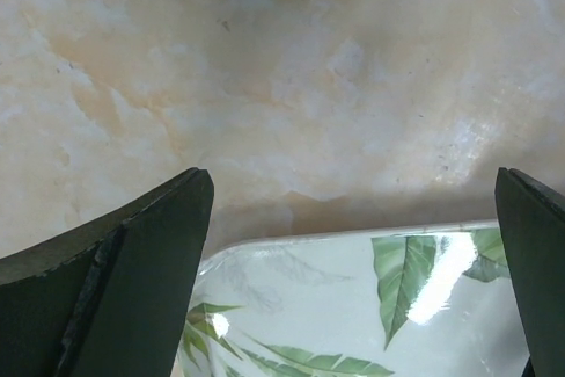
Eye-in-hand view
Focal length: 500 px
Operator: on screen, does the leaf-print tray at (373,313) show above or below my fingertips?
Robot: below
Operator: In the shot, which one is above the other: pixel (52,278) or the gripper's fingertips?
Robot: the gripper's fingertips
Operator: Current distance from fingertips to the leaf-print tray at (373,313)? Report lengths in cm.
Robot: 13.2 cm
